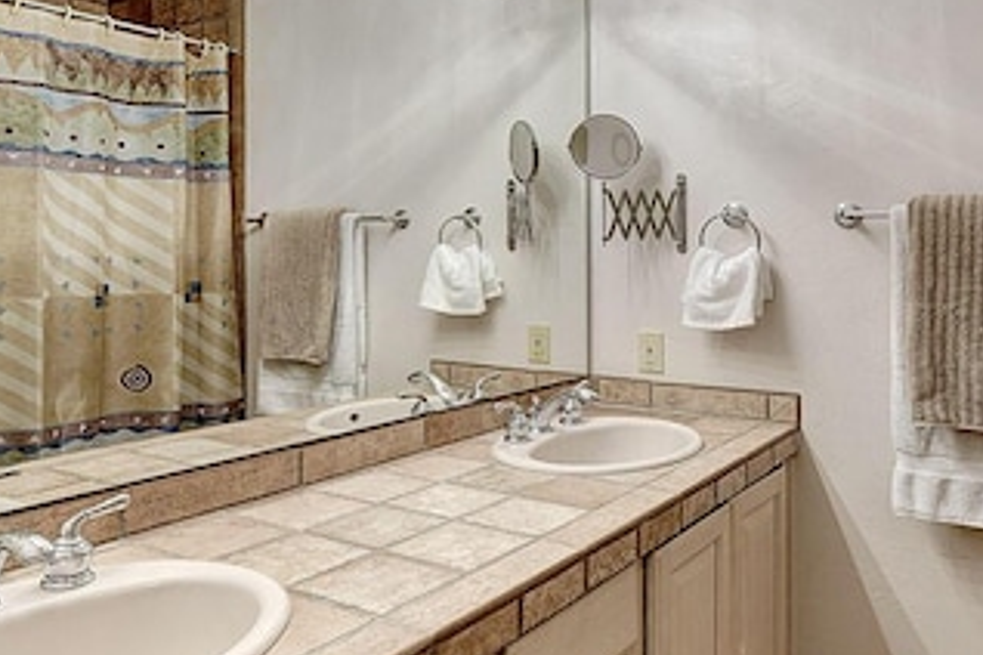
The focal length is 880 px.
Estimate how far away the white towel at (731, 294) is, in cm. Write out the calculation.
Opposite edges: (682, 289), (771, 289)
Actual span ≈ 20.9 cm
Span in the image = 771 - 682 = 89 px
Depth = focal length * actual span / span in the image = 880 * 20.9 / 89 = 206.7 cm
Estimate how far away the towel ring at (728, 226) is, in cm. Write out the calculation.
Opposite edges: (695, 236), (763, 236)
Actual span ≈ 16.3 cm
Span in the image = 763 - 695 = 68 px
Depth = focal length * actual span / span in the image = 880 * 16.3 / 68 = 210.9 cm
